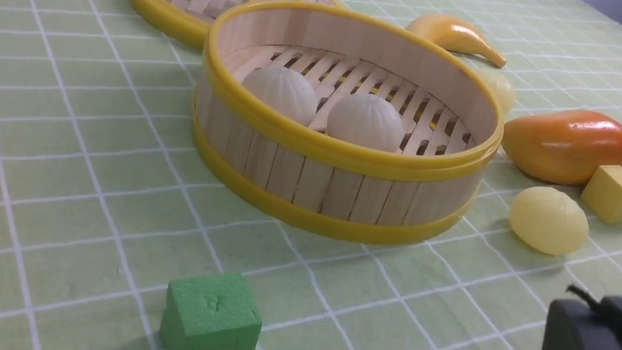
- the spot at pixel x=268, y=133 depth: 38 cm
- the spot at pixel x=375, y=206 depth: 39 cm
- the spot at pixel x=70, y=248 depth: 34 cm
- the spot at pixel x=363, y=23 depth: 53 cm
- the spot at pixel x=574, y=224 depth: 43 cm
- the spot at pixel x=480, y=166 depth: 41 cm
